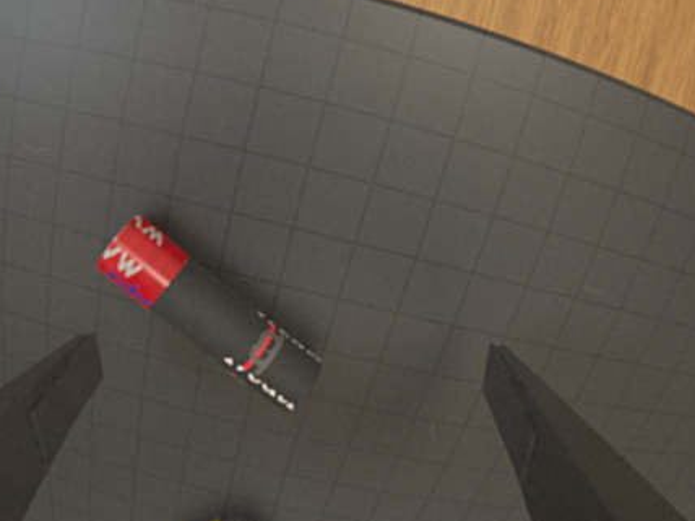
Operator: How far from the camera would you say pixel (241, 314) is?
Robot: ~14.4cm.
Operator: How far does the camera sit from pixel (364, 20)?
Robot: ~12.9cm.
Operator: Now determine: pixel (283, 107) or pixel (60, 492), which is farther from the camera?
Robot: Pixel (60, 492).
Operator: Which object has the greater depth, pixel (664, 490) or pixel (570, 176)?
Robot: Pixel (664, 490).
